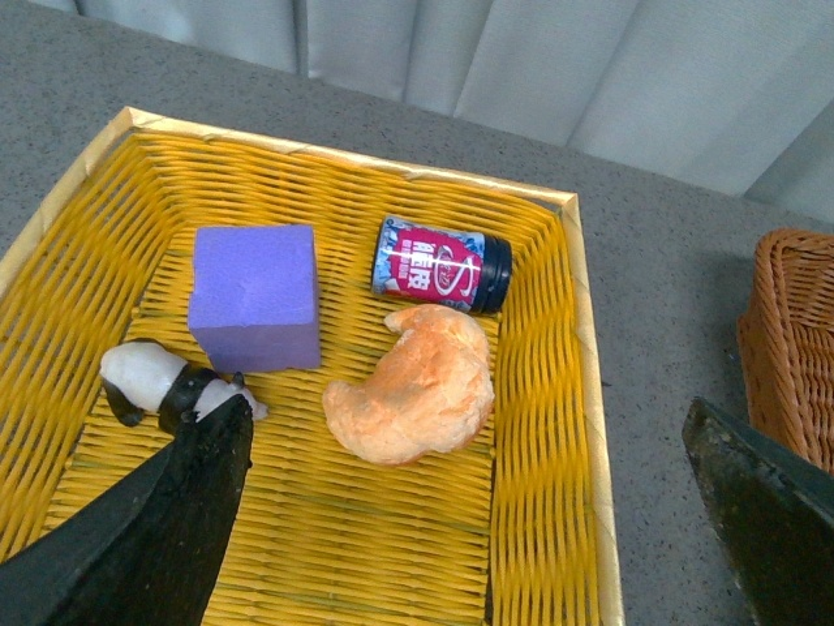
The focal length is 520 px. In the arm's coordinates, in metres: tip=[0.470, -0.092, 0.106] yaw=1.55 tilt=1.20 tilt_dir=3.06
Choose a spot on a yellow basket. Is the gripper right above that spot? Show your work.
Yellow basket: at (493, 531)
Where the gripper would land: (364, 601)
Error right in the picture ~ 0.063 m
Error up in the picture ~ 0.033 m
Picture right, in the arm's axes = (cos(yaw), sin(yaw)) = (cos(1.55), sin(1.55)) = (0.021, 1.000)
Picture up, in the arm's axes = (-sin(yaw), cos(yaw)) = (-1.000, 0.021)
Move = error right * picture right + error up * picture up = 0.063 * (0.021, 1.000) + 0.033 * (-1.000, 0.021) = (-0.032, 0.064) m
New position = tip + move = (0.470, -0.092) + (-0.032, 0.064) = (0.438, -0.028) m
Length of the move = sqrt((-0.032)**2 + 0.064**2) = 0.072 m
Lined up (within 0.02 m)? 0.072 >= 0.02, so no
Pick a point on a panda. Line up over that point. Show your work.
Panda: at (146, 378)
Where the gripper would land: (364, 601)
Error right in the picture ~ -0.113 m
Error up in the picture ~ 0.078 m
Picture right, in the arm's axes = (cos(yaw), sin(yaw)) = (cos(1.55), sin(1.55)) = (0.021, 1.000)
Picture up, in the arm's axes = (-sin(yaw), cos(yaw)) = (-1.000, 0.021)
Move = error right * picture right + error up * picture up = -0.113 * (0.021, 1.000) + 0.078 * (-1.000, 0.021) = (-0.080, -0.111) m
New position = tip + move = (0.470, -0.092) + (-0.080, -0.111) = (0.390, -0.203) m
Length of the move = sqrt((-0.080)**2 + (-0.111)**2) = 0.137 m
Lined up to begin with (within 0.02 m)? 0.137 >= 0.02, so no
